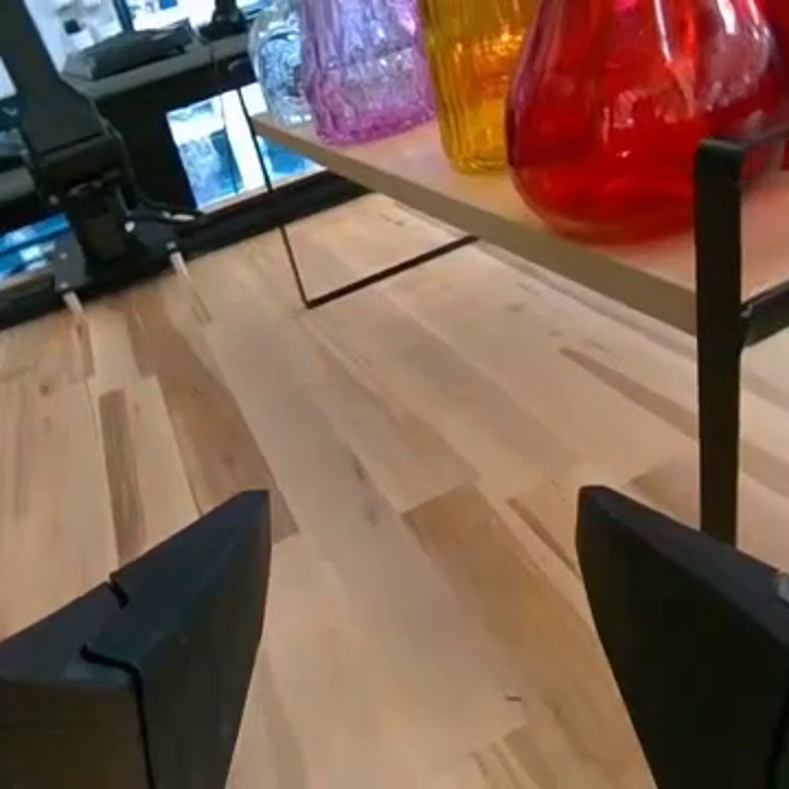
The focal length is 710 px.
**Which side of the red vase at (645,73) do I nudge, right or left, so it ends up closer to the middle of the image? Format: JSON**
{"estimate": "right"}

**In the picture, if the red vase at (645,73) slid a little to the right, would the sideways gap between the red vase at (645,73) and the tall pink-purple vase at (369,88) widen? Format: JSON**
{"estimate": "yes"}

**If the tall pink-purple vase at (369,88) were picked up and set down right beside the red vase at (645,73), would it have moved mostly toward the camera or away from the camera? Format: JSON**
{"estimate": "toward the camera"}

